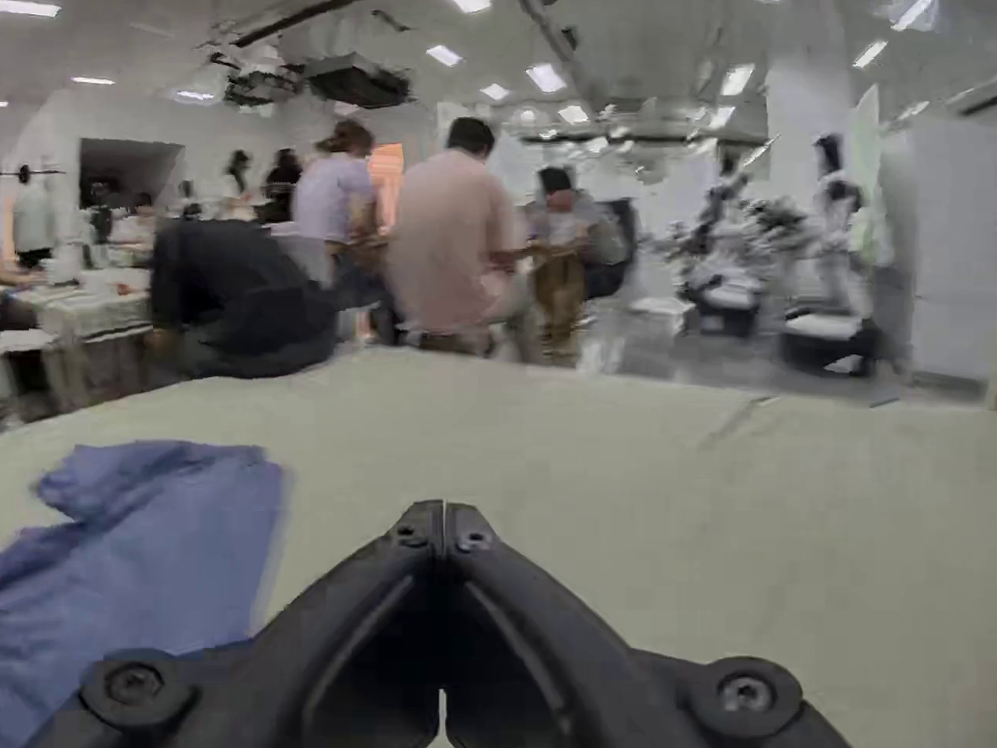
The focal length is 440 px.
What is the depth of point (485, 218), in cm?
146.5
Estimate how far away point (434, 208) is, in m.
1.479
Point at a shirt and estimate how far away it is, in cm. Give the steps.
Pixel: (454, 218)
Opposite edges: (439, 332), (473, 158)
Size in the image = √((473 − 439)² + (332 − 158)²) = 177 px
Physical size ≈ 62.3 cm
Depth = focal length × physical size ÷ size in the image = 440 × 62.3 ÷ 177 = 154.9 cm
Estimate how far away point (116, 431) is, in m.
0.637
